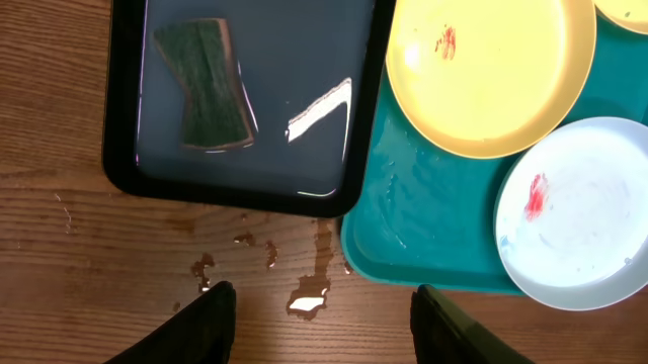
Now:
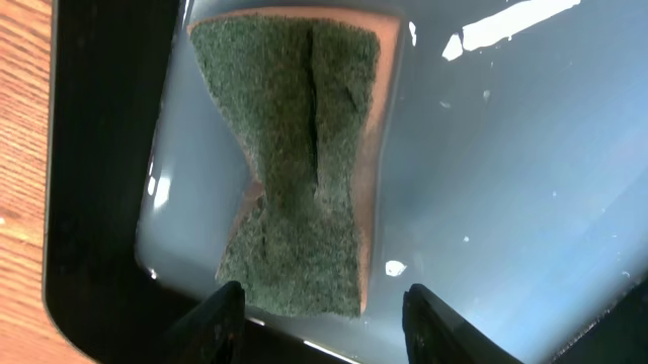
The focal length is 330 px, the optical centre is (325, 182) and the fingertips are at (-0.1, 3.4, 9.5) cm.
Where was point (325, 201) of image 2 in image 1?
[219, 88]
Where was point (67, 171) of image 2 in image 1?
[113, 88]
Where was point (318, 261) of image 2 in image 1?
[223, 114]
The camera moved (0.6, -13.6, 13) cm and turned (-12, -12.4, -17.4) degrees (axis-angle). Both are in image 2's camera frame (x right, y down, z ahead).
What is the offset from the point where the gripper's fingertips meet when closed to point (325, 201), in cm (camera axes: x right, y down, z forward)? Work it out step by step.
Match in image 1: (219, 88)
Lens distortion: small
Without the rotation = (219, 88) rotated by (12, 12.4, 17.4) degrees = (332, -6)
Parallax in y = -6 - 201 = -207 px
Pixels from centre = -6 - 182 = -188 px
Depth = (focal length * move down - pixels from centre * move ahead) / parallax = (330 * (-13.6) - (-188) * 13) / (-207) = (-4488 - (-2444)) / (-207) = -2044 / (-207) = 9.9 cm
Right of the camera = (x - centre x) * depth / focal length = (325 - 325) * 9.9 / 330 = 0.0 cm
Down from the camera = (y - centre y) * depth / focal length = (201 - 182) * 9.9 / 330 = 0.6 cm
From the fingertips = (right, down, depth) - fingertips = (0.0, 0.6, 9.9) - (-0.1, 3.4, 9.5) = (0.1, -2.8, 0.4) cm
Is that point where the fingertips would close? no
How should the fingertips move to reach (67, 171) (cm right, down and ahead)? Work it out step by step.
Match in image 1: (113, 88)
Lens distortion: small
Without the rotation = (113, 88) rotated by (12, 12.4, 17.4) degrees = (233, -29)
Parallax in y = -29 - 171 = -200 px
Pixels from centre = -29 - 182 = -211 px
Depth = (focal length * move down - pixels from centre * move ahead) / parallax = (330 * (-13.6) - (-211) * 13) / (-200) = (-4488 - (-2743)) / (-200) = -1745 / (-200) = 8.7 cm
Right of the camera = (x - centre x) * depth / focal length = (67 - 325) * 8.7 / 330 = -6.8 cm
Down from the camera = (y - centre y) * depth / focal length = (171 - 182) * 8.7 / 330 = -0.3 cm
From the fingertips = (right, down, depth) - fingertips = (-6.8, -0.3, 8.7) - (-0.1, 3.4, 9.5) = (-6.7, -3.7, -0.8) cm
Is that point where the fingertips would close? no
